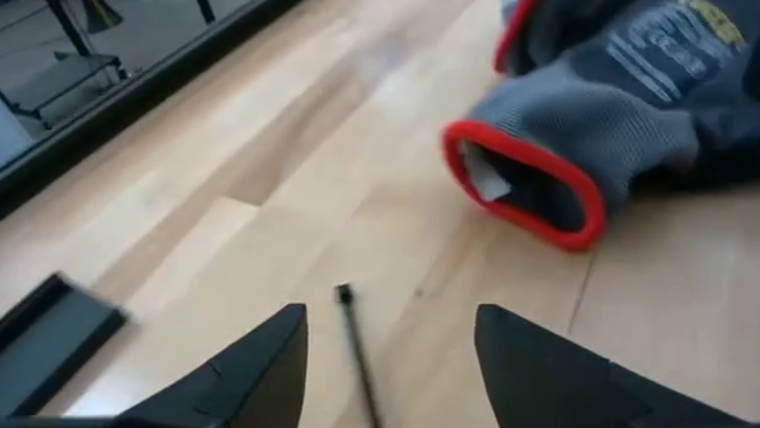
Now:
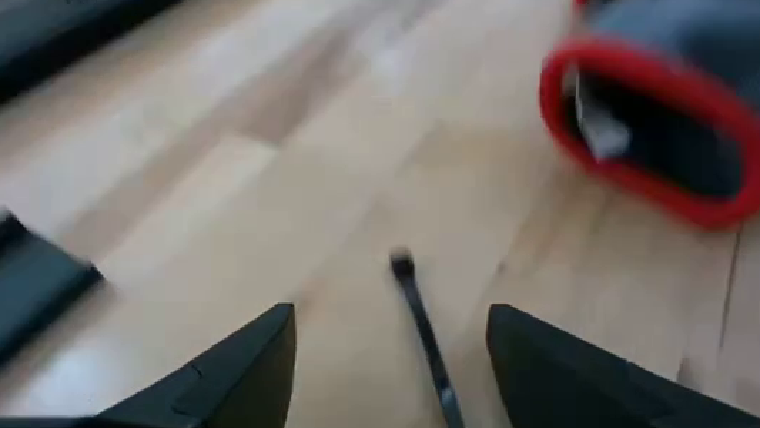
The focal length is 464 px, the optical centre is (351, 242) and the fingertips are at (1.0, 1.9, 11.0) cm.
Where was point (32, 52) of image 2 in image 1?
[67, 137]
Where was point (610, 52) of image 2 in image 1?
[479, 131]
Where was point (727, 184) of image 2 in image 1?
[578, 218]
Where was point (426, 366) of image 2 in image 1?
[358, 377]
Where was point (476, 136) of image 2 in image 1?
[410, 188]
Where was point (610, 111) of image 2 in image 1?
[495, 170]
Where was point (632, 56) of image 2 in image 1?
[493, 135]
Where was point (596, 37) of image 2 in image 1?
[471, 120]
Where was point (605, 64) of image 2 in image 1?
[478, 140]
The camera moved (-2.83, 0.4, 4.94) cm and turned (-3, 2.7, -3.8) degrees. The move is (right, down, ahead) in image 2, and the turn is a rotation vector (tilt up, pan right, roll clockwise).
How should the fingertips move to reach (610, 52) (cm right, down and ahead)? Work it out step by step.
In image 1: (479, 131)
Lens distortion: small
Corrected for the turn = (479, 131) rotated by (3, -2.7, 3.8) degrees = (465, 115)
Parallax in x = 465 − 610 = -145 px
Pixels from centre = 465 − 351 = 114 px
Depth = (focal length × move right − pixels from centre × move ahead) ÷ parallax = (464 × (-2.83) − 114 × 4.94) ÷ (-145) = (-1313.12 − 563.16) ÷ (-145) = -1876.28 ÷ (-145) = 12.9 cm
Right of the camera ≈ 7.3 cm
Down from the camera ≈ -5.4 cm
Offset = (right, down, depth) − fingertips = (7.3, -5.4, 12.9) − (1.0, 1.9, 11.0) = (6.3, -7.3, 1.9) cm
Between the fingers? no
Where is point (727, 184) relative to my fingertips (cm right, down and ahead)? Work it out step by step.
In image 1: (578, 218)
Lens distortion: small
Corrected for the turn = (578, 218) rotated by (3, -2.7, 3.8) degrees = (554, 208)
Parallax in x = 554 − 727 = -173 px
Pixels from centre = 554 − 351 = 203 px
Depth = (focal length × move right − pixels from centre × move ahead) ÷ parallax = (464 × (-2.83) − 203 × 4.94) ÷ (-173) = (-1313.12 − 1002.82) ÷ (-173) = -2315.94 ÷ (-173) = 13.4 cm
Right of the camera = (x − centre x) × depth ÷ focal length = (727 − 351) × 13.4 ÷ 464 = 10.9 cm
Down from the camera = (y − centre y) × depth ÷ focal length = (184 − 242) × 13.4 ÷ 464 = -1.7 cm
Offset = (right, down, depth) − fingertips = (10.9, -1.7, 13.4) − (1.0, 1.9, 11.0) = (9.9, -3.6, 2.4) cm
Between the fingers? no
